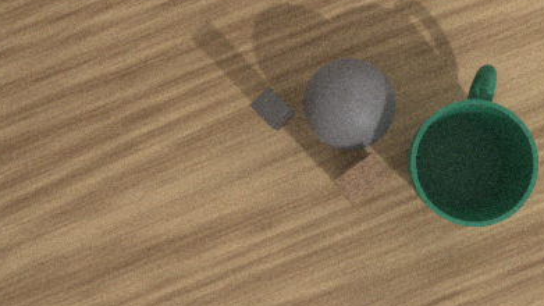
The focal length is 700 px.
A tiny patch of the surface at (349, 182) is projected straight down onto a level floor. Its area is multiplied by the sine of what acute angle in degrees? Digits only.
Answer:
90
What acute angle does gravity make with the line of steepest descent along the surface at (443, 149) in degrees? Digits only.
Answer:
90
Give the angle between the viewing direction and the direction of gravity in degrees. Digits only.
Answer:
6
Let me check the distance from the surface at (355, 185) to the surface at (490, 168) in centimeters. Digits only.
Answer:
12
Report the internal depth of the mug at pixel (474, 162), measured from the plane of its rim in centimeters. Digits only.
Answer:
7
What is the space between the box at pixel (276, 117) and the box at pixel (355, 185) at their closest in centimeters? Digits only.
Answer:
6
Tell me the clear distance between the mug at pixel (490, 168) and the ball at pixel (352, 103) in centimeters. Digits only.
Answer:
2
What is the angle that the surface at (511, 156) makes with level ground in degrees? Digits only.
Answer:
85
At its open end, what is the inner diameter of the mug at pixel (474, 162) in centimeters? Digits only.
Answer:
8
